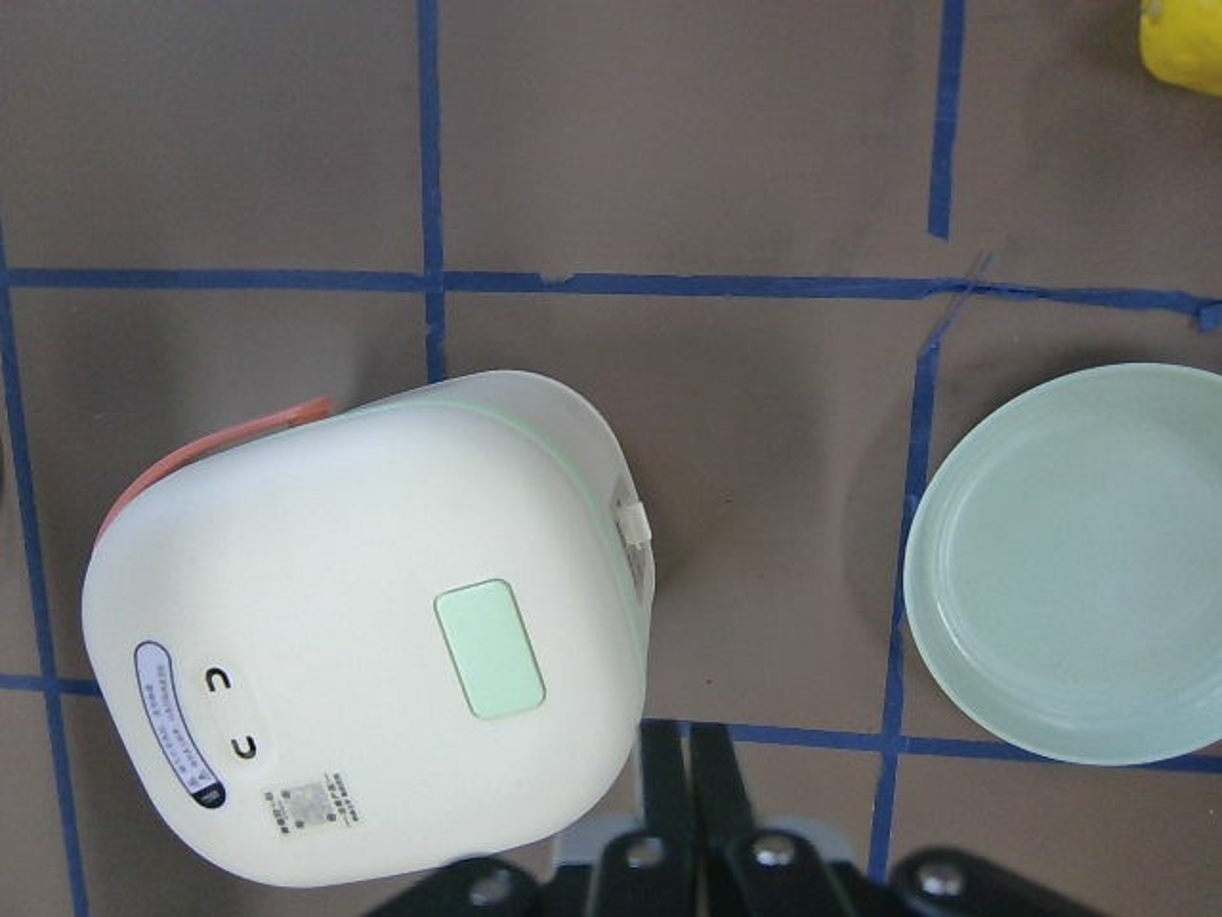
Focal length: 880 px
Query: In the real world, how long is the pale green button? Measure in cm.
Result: I make the pale green button about 4.4 cm.
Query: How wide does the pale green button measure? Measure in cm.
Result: The pale green button: about 2.6 cm.
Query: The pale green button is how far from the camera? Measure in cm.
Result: 28.0 cm.
